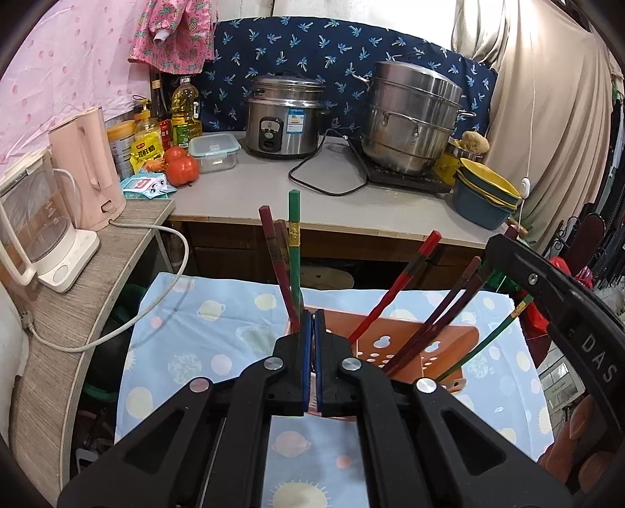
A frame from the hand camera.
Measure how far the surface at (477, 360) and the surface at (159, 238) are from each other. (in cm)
approximately 70.8 cm
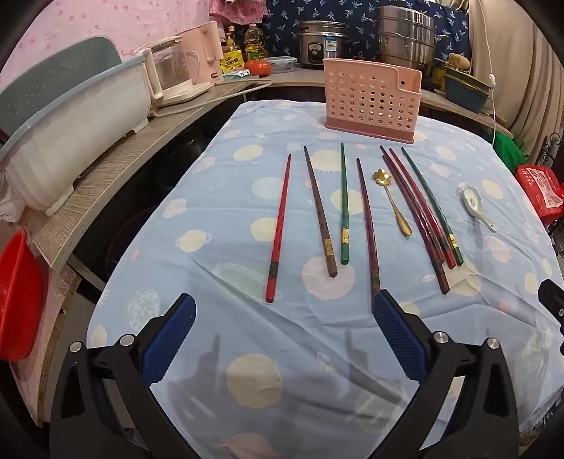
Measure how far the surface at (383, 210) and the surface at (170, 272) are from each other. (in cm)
approximately 25.6 cm
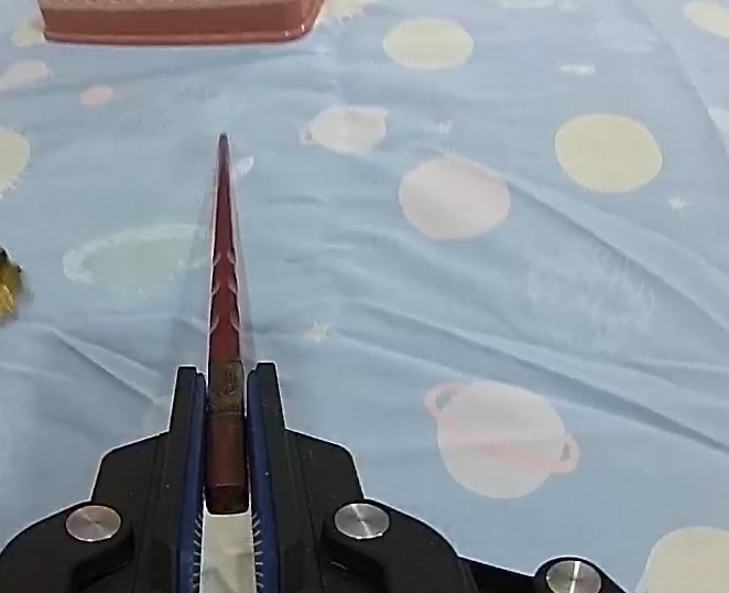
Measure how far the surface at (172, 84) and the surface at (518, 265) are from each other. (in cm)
approximately 21.3 cm
